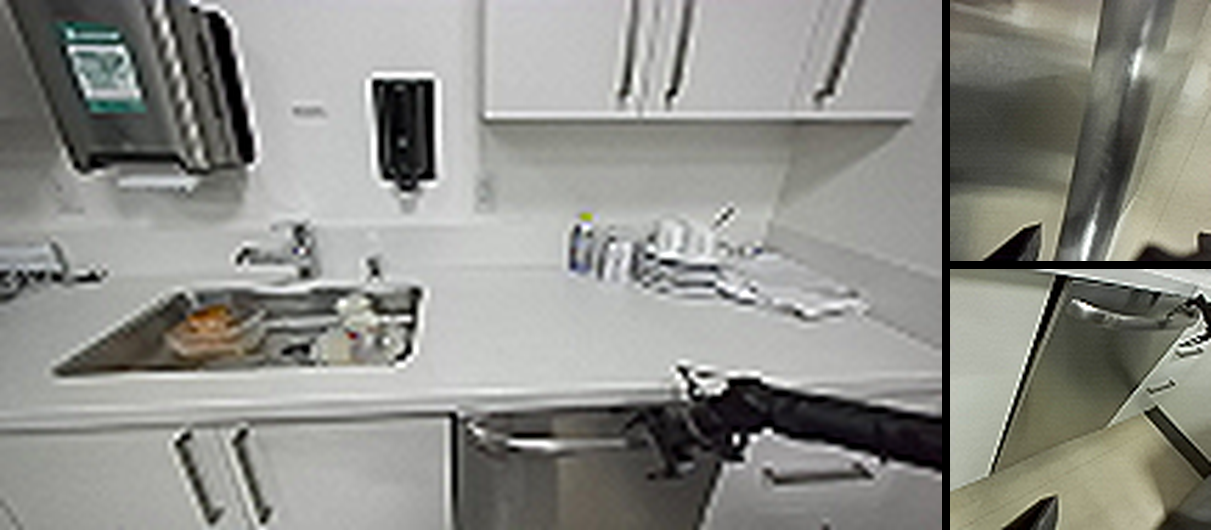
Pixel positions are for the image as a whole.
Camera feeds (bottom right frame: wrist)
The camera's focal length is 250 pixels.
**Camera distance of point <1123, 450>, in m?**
1.387

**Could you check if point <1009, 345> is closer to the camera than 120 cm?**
yes

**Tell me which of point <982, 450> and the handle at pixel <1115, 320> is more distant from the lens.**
point <982, 450>

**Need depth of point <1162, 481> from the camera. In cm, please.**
134.6

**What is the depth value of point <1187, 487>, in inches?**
54.6

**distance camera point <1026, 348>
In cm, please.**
53.0

